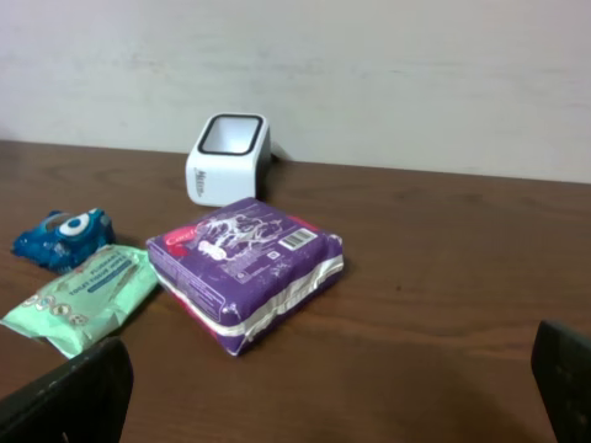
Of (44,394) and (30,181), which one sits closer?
(44,394)

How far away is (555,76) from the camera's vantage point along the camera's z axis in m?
0.481

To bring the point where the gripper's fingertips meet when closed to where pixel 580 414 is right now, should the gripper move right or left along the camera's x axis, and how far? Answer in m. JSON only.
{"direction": "right", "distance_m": 0.053}

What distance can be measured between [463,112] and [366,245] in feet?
0.829

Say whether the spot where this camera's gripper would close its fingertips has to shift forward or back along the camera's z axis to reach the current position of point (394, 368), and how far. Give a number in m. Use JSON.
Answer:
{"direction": "forward", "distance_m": 0.196}

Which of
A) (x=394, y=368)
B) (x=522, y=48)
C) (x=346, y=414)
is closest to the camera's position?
(x=346, y=414)

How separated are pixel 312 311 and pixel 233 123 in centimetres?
29.0

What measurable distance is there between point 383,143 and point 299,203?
167 mm

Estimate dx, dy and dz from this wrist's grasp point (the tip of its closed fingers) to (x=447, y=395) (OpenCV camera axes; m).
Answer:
(0.099, 0.086, 0.175)

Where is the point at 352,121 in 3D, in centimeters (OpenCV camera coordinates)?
(8.4, -14.5, 57.2)

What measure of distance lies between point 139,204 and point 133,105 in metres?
0.211

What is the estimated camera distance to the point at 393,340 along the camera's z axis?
31.4 cm

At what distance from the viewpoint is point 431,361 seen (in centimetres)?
29.5

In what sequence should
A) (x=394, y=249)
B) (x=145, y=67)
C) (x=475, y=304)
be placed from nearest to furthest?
(x=475, y=304)
(x=394, y=249)
(x=145, y=67)

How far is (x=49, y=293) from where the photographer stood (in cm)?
32.9

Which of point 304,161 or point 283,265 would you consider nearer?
point 283,265

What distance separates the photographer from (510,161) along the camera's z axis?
547 millimetres

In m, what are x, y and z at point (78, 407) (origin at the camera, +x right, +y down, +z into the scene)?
(-0.042, 0.036, 0.079)

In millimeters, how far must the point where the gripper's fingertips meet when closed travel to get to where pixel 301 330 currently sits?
239

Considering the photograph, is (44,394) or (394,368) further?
(394,368)

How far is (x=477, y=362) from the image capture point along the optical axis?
29.1cm

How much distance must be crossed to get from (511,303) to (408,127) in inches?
11.80

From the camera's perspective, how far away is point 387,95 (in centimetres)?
54.2

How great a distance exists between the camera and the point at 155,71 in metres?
0.605

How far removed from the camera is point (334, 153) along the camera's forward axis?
1.983ft

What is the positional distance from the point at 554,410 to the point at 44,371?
0.333 meters

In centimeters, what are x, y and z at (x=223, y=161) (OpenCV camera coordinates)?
(-8.3, -7.0, 47.6)
